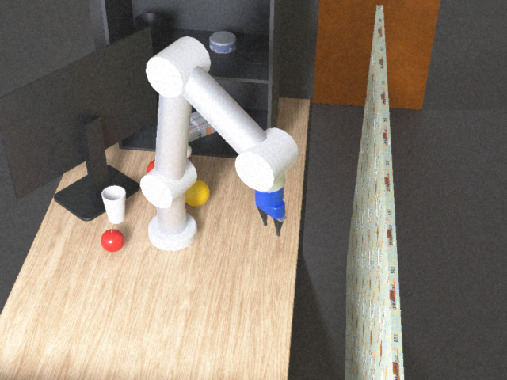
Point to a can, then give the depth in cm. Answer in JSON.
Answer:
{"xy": [223, 42], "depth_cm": 244.4}

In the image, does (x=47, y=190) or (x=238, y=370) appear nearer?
(x=238, y=370)

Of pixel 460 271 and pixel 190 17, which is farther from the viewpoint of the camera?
pixel 460 271

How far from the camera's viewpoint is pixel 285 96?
2816 millimetres

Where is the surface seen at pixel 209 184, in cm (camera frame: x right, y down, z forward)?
(-13.5, -1.6, 244.6)

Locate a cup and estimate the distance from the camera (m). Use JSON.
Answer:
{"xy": [115, 203], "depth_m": 2.247}

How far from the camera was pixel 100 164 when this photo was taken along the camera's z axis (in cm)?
231.5

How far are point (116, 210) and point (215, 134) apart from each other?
50.5 centimetres

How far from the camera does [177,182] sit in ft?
6.876

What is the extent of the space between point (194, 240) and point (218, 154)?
39.6 centimetres

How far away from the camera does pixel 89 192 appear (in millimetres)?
2396

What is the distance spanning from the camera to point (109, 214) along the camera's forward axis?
228.5cm

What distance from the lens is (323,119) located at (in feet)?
13.371

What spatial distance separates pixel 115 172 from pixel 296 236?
2.022 ft

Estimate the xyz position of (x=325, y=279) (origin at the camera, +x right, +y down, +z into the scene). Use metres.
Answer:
(0.292, 0.359, 3.214)

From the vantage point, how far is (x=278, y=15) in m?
2.371

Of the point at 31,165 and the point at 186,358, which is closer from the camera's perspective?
the point at 186,358

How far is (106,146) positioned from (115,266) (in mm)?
379

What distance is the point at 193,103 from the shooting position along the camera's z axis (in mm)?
1860
